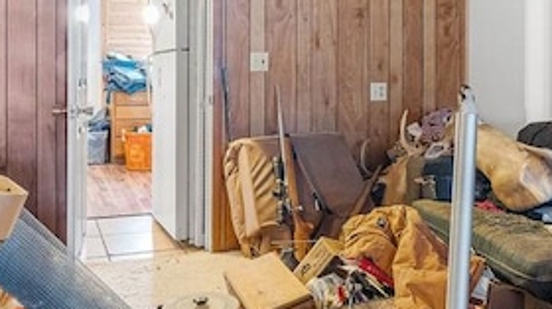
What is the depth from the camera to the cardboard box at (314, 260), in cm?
265.1
